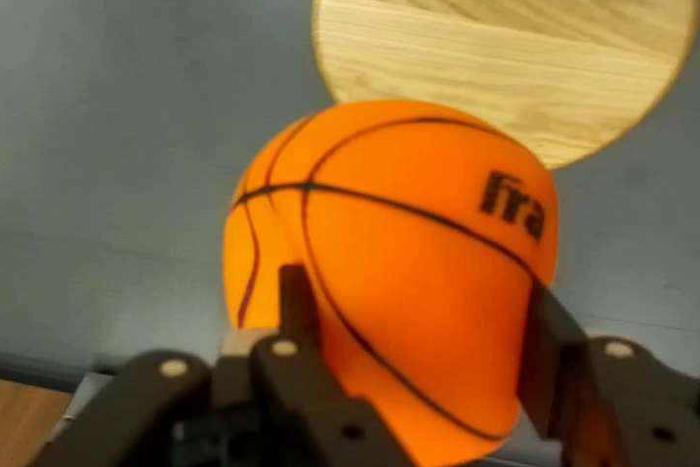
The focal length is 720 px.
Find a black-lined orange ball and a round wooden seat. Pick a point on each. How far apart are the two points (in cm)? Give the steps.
Black-lined orange ball: at (406, 273), depth ≈ 15.0 cm
Round wooden seat: at (484, 48), depth ≈ 66.9 cm
Gap across the image ≈ 24.6 cm
Depth gap = 66.9 − 15.0 = 51.9 cm
Total distance = √(gap across the image² + depth gap²) = √(24.6² + 51.9²) = 57.4 cm
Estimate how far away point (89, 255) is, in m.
2.12
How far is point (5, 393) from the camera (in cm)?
252.2
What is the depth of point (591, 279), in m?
1.73
